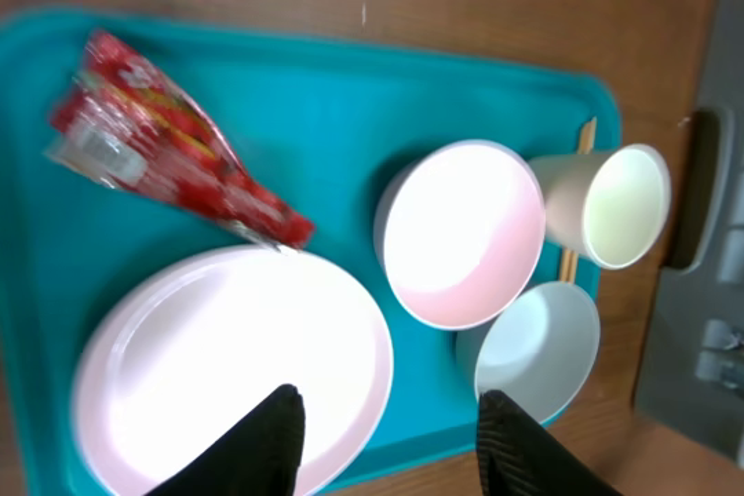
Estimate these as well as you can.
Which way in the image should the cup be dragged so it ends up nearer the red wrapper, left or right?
Left.
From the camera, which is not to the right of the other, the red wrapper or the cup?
The red wrapper.
